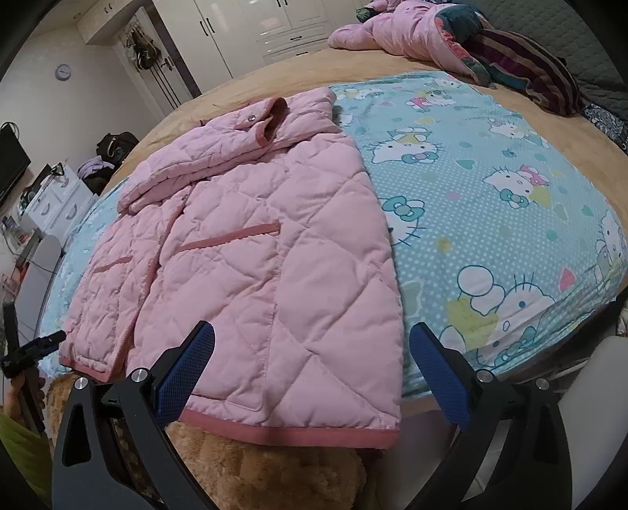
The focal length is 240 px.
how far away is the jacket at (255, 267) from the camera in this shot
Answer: The depth is 0.199 m.
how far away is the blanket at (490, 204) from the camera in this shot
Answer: The depth is 0.203 m.
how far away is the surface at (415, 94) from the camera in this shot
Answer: The depth is 0.411 m.
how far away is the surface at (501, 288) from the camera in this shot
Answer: The depth is 0.158 m.
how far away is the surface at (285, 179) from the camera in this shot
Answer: The depth is 0.263 m.
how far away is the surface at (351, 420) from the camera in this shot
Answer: The depth is 0.112 m.
